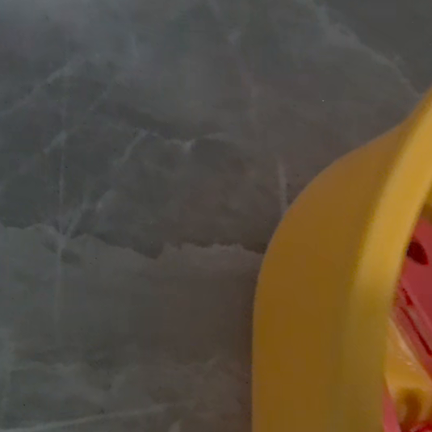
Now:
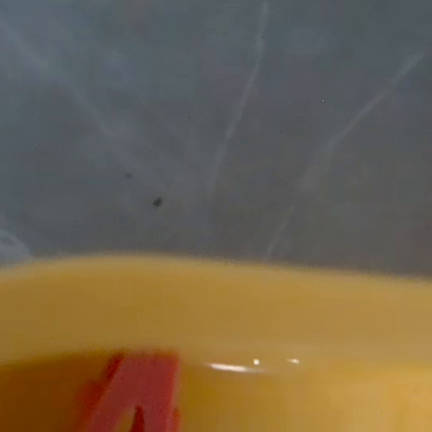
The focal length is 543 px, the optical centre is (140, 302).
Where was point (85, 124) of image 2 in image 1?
out of view
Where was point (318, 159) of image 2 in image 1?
out of view
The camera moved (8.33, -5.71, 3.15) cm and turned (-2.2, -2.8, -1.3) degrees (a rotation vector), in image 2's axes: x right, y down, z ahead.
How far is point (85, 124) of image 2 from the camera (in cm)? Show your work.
In image 1: out of view, so can't triangulate
Depth by eye ~ 9.8 cm
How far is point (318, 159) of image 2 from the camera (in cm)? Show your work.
In image 1: out of view, so can't triangulate
Depth by eye ~ 10.4 cm
